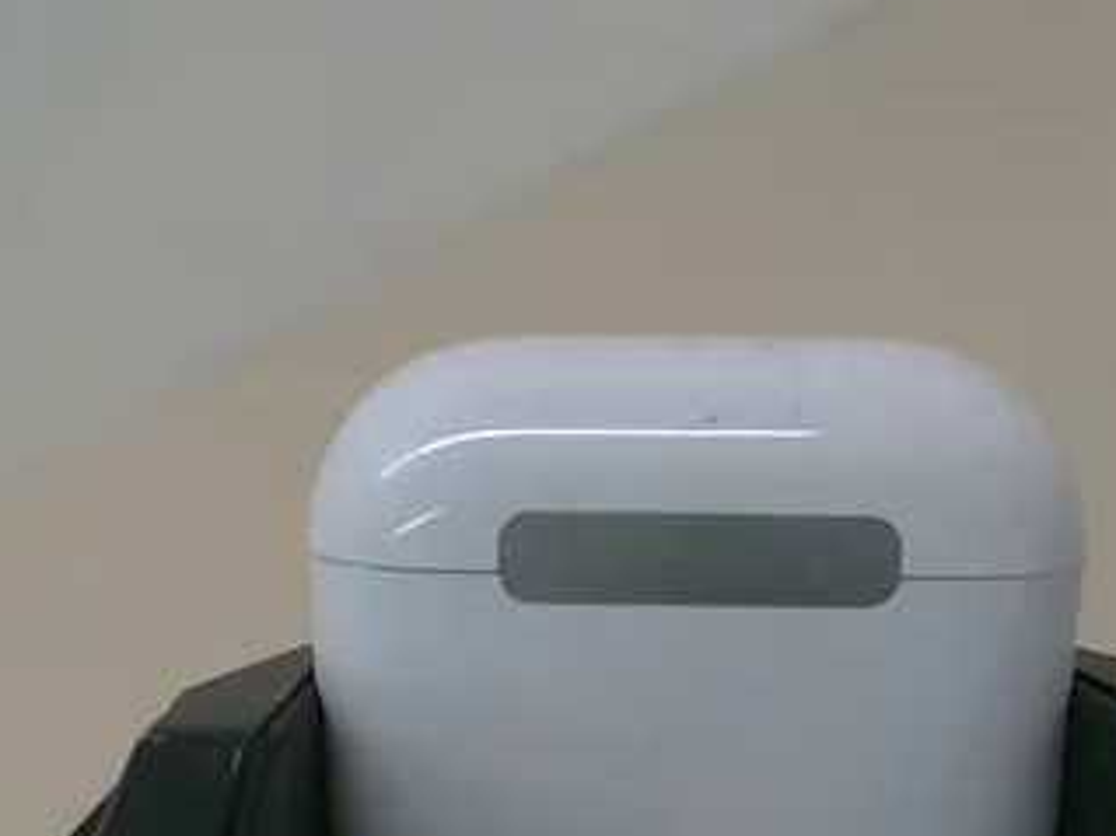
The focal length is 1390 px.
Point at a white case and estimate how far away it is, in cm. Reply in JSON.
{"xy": [701, 620], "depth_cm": 8.3}
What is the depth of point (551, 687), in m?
0.085
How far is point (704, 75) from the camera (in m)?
0.534
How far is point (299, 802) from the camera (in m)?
0.086
